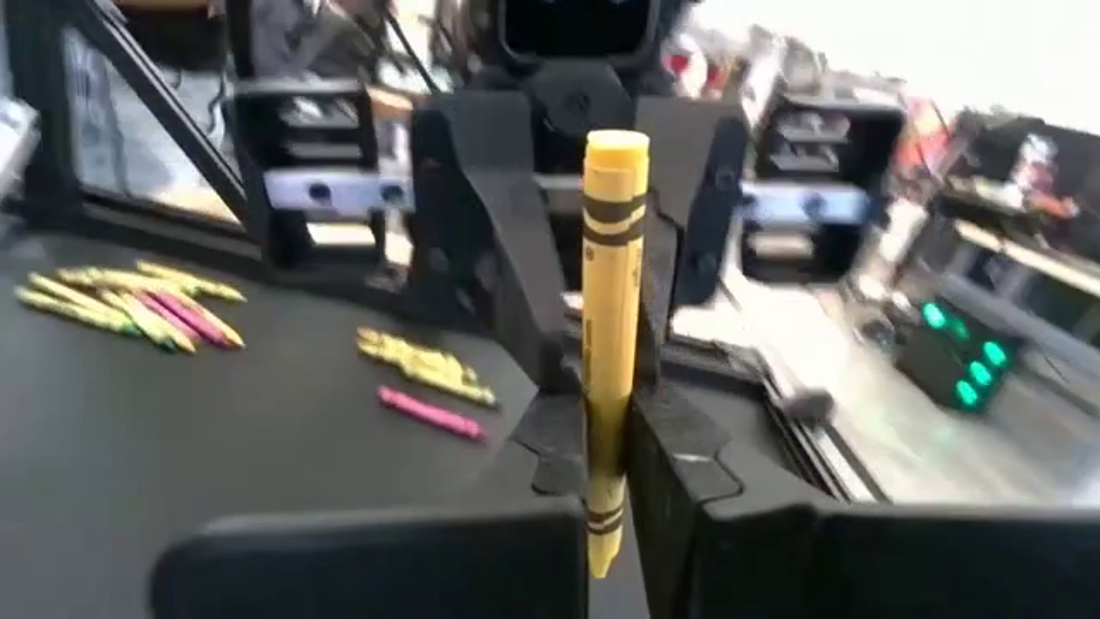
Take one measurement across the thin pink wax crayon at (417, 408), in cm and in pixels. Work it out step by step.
Real size ≈ 8.7 cm
Edges: (378, 393), (484, 434)
Size in pixels = √((484 - 378)² + (434 - 393)²) = 114 px
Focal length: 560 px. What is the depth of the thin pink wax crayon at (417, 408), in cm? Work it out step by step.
Distance from the camera = focal length · real size / size in pixels = 560 · 8.7 / 114 = 42.7 cm
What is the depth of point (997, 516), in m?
0.040
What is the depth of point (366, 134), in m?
0.158
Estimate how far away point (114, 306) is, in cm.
43.1
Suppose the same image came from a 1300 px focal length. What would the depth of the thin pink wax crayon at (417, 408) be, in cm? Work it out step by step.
Distance from the camera = focal length · real size / size in pixels = 1300 · 8.7 / 114 = 99.2 cm
